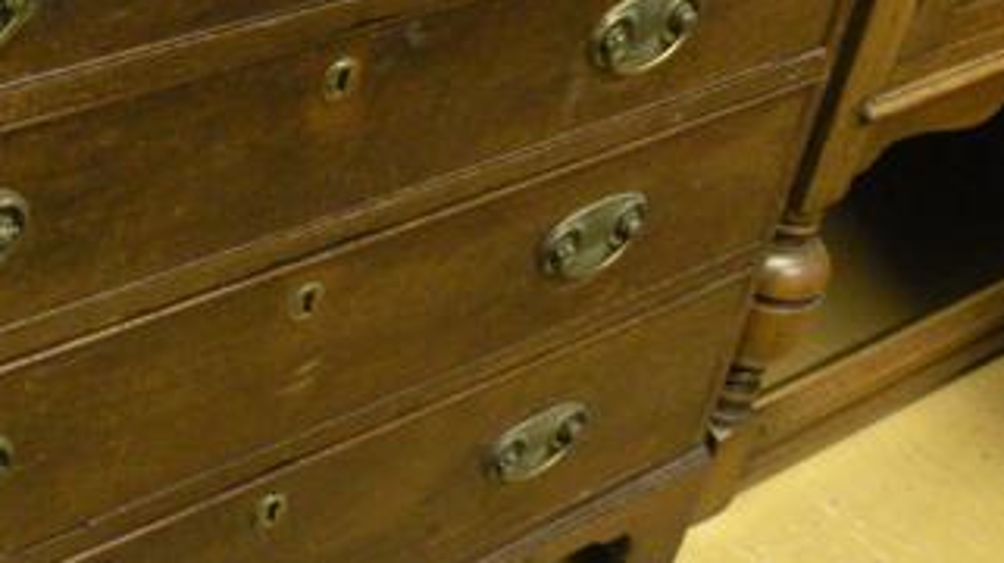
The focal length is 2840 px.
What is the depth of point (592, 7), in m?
1.75
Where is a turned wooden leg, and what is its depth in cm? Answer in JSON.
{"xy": [764, 348], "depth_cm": 215.4}
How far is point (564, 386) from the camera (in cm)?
199.9
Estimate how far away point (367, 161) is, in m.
1.71
